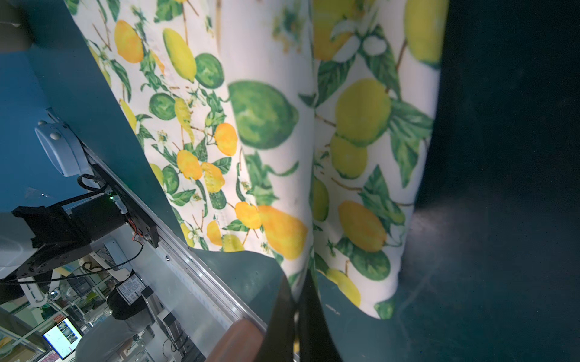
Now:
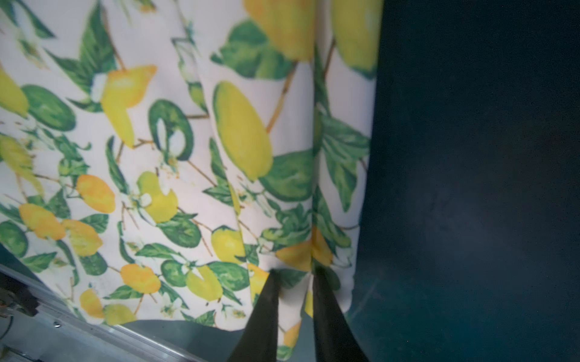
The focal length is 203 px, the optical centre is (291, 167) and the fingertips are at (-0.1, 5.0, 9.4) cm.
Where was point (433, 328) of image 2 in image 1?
[496, 343]
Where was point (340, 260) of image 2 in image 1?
[393, 238]
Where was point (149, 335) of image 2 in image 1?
[226, 286]
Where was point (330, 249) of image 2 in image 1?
[384, 228]
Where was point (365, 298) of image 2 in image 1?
[418, 287]
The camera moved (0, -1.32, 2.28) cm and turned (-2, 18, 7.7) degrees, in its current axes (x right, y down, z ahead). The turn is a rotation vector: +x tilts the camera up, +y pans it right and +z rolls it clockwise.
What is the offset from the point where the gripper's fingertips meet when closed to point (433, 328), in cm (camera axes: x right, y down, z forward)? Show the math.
In image 1: (496, 343)
Lens distortion: small
Corrected for the turn = (496, 343) rotated by (2, -18, -7.7) degrees = (408, 277)
Disparity in y = 277 - 328 = -51 px
Pixels from centre = 277 - 167 = 110 px
Depth = (focal length · move down - pixels from centre · move ahead) / disparity = (203 · (-1.32) - 110 · 2.28) / (-51) = (-267.96 - 250.8) / (-51) = -518.76 / (-51) = 10.2 cm
Right of the camera ≈ 7.1 cm
Down from the camera ≈ 7.6 cm
From the fingertips = (right, down, depth) - fingertips = (7.1, 7.6, 10.2) - (-0.1, 5.0, 9.4) = (7.2, 2.6, 0.8) cm
Between the fingers? no
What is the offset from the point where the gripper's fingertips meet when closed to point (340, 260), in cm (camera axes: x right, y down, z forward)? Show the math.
In image 1: (393, 238)
Lens distortion: small
Corrected for the turn = (393, 238) rotated by (2, -18, -7.7) degrees = (328, 215)
Disparity in y = 215 - 260 = -45 px
Pixels from centre = 215 - 167 = 48 px
Depth = (focal length · move down - pixels from centre · move ahead) / disparity = (203 · (-1.32) - 48 · 2.28) / (-45) = (-267.96 - 109.44) / (-45) = -377.4 / (-45) = 8.4 cm
Right of the camera ≈ 2.0 cm
Down from the camera ≈ 3.6 cm
From the fingertips = (right, down, depth) - fingertips = (2.0, 3.6, 8.4) - (-0.1, 5.0, 9.4) = (2.1, -1.4, -1.0) cm
Between the fingers? maybe
